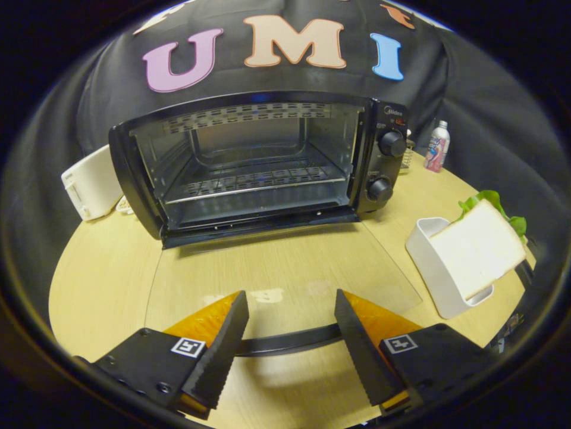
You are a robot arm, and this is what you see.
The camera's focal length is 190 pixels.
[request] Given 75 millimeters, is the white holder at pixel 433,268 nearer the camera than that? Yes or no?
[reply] no
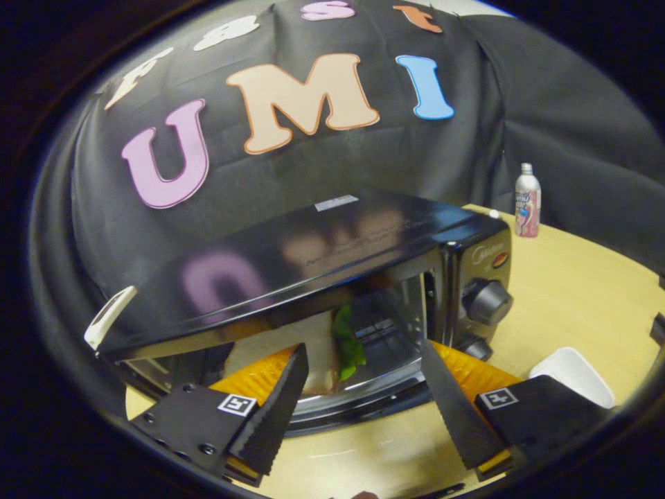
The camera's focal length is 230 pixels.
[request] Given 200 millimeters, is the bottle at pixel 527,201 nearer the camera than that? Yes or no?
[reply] no
